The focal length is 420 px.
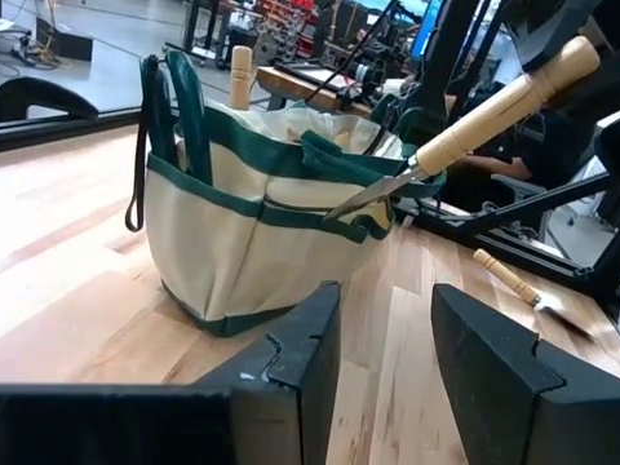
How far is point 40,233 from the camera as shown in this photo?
1.126 feet

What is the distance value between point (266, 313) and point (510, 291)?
0.365 m

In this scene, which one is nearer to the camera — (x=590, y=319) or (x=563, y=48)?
(x=563, y=48)

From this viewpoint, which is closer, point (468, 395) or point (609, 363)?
point (468, 395)

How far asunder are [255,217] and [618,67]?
0.207 meters

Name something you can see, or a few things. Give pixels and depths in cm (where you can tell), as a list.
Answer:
- wooden-handled trowel [475,123]: 20.2 cm
- wooden handle [240,78]

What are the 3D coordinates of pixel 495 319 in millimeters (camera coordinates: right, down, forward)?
(36, 17, 79)

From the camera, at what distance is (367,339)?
1.152 feet

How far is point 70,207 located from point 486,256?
48.6 centimetres

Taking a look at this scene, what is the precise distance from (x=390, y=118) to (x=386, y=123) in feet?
0.041

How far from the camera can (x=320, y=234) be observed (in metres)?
0.273

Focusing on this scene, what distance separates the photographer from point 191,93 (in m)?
0.247

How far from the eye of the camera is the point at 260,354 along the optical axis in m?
0.069

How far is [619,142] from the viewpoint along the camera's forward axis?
24.0cm

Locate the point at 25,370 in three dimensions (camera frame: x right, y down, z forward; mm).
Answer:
(-151, 74, 236)

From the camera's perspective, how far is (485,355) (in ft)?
0.232

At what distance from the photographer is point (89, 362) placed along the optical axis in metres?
0.252

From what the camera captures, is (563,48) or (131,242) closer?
(563,48)
